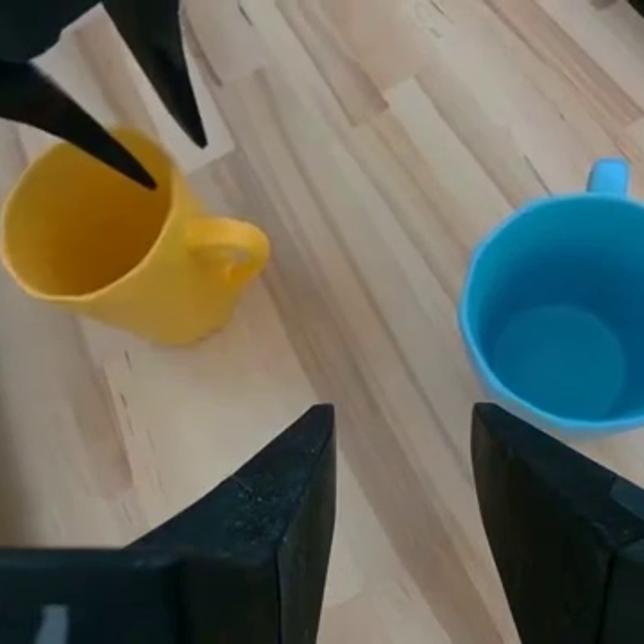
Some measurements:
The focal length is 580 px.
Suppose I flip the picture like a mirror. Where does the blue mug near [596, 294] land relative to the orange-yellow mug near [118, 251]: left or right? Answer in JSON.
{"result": "left"}
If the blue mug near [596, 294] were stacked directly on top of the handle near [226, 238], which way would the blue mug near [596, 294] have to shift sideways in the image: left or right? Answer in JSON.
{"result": "left"}
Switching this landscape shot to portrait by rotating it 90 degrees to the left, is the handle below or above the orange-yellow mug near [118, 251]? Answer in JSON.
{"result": "above"}
